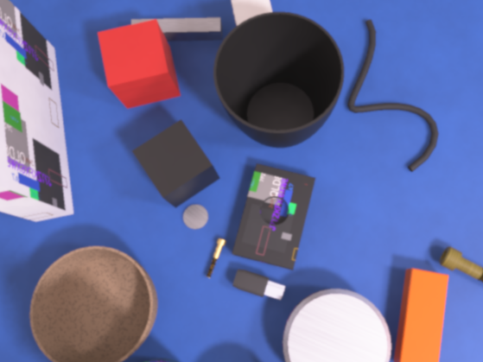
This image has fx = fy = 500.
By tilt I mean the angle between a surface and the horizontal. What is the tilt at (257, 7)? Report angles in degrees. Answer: Roughly 0°.
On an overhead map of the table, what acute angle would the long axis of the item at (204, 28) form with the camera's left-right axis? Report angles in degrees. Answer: Roughly 0°.
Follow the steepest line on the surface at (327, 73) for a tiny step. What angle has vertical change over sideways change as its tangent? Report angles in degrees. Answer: Roughly 81°.
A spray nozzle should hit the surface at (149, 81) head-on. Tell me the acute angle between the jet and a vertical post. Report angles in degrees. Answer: Roughly 89°.
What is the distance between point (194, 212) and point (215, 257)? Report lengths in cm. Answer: Roughly 4.4 cm.
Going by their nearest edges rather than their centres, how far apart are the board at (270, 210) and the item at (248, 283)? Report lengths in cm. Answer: Roughly 1.0 cm.
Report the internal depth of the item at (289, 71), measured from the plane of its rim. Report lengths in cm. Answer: Roughly 9.1 cm.
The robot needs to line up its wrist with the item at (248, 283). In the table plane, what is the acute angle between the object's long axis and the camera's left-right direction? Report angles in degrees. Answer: Roughly 19°.
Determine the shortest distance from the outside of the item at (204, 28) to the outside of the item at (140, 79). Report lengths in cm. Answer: Roughly 0.7 cm.
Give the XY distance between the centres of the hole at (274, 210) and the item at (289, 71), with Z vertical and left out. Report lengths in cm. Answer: Roughly 9.3 cm.
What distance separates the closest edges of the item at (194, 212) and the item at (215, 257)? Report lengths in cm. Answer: Roughly 1.8 cm.
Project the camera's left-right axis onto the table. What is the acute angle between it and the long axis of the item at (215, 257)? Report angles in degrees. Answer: Roughly 70°.
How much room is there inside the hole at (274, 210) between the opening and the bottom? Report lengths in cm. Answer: Roughly 0.7 cm.
